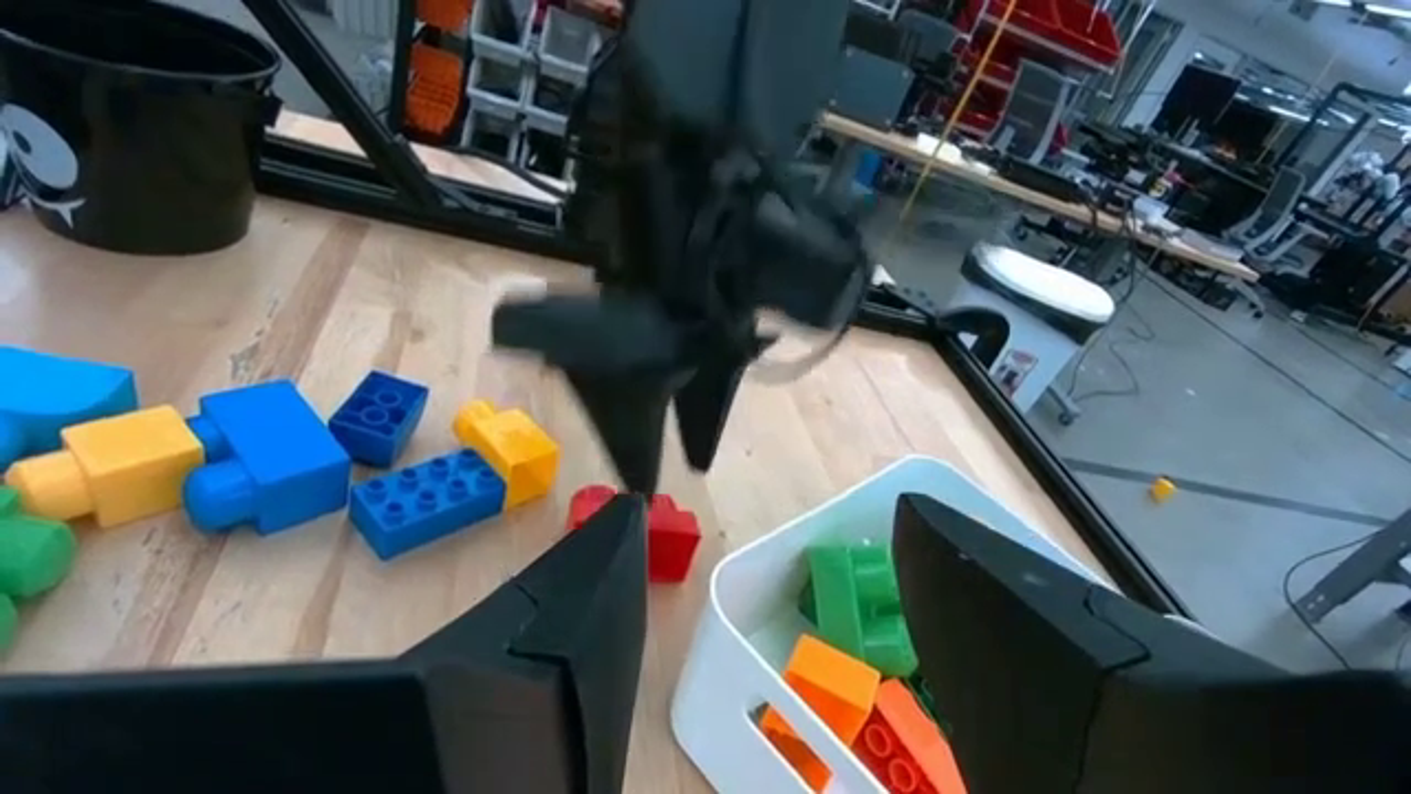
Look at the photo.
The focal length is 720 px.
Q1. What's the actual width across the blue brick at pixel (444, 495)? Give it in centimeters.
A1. 3.4 centimeters

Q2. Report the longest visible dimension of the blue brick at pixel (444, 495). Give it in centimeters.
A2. 6.6 centimeters

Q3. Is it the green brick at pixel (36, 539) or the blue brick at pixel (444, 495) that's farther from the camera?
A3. the blue brick

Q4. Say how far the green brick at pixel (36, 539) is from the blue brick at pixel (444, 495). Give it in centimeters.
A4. 14.1 centimeters

